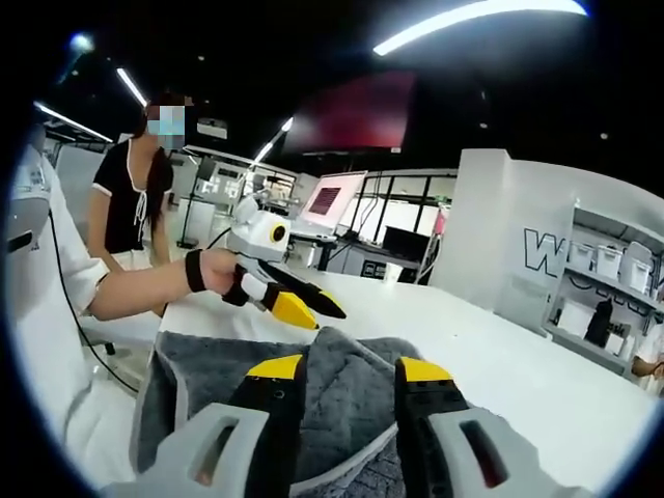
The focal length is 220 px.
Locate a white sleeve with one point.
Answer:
(80, 267)

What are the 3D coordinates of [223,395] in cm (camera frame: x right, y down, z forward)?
(-10.5, 11.8, 14.1)

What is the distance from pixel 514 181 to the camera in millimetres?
2054

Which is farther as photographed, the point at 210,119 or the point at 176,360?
the point at 210,119

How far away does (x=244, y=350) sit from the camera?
0.21 meters

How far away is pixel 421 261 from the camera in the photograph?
2.98 metres

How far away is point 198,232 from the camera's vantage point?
3202mm

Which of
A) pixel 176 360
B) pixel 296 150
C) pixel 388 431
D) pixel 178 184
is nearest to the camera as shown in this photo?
pixel 388 431

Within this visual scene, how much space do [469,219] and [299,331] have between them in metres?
2.72

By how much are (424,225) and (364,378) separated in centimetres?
397.1

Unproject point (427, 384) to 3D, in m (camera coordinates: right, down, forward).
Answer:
(0.034, 0.051, 0.074)

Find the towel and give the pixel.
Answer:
(342, 399)

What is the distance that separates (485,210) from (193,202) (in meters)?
4.31

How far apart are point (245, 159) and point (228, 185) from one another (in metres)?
0.94

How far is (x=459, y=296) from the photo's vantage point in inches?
95.01

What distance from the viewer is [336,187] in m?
0.79

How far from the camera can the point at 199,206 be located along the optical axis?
3040mm

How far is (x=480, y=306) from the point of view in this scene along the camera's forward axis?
7.204 feet

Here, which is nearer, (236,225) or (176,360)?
(176,360)
